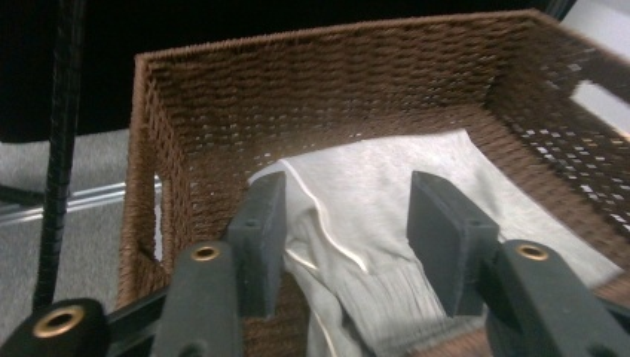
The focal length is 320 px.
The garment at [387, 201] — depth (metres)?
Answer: About 0.269 m.
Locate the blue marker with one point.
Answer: I don't see any blue marker in this image.
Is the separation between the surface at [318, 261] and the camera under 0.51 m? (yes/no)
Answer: Yes.
